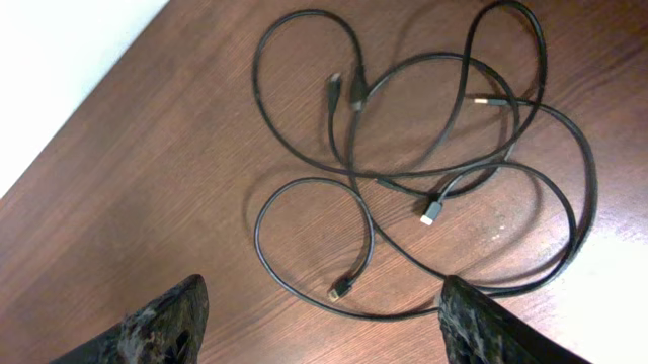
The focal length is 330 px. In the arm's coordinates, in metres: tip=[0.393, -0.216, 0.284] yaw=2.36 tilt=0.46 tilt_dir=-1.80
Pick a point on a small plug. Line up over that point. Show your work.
Small plug: pixel (432, 211)
Spot straight below the gripper: (385, 200)
Offset right in the image ≈ 0.052 m
Offset up in the image ≈ -0.009 m
Image right, in the arm's axes = (cos(yaw), sin(yaw)) = (cos(2.36), sin(2.36)) = (-0.710, 0.704)
Image up, in the arm's axes = (-sin(yaw), cos(yaw)) = (-0.704, -0.710)
Move = offset right × image right + offset up × image up = 0.052 × (-0.710, 0.704) + (-0.009) × (-0.704, -0.710) = (-0.031, 0.043) m
Target = tip + move = (0.393, -0.216) + (-0.031, 0.043) = (0.362, -0.173) m
Distance to move = √((-0.031)² + 0.043²) = 0.053 m
Already lined up (within 0.02 m)? 0.053 ≥ 0.02, so no
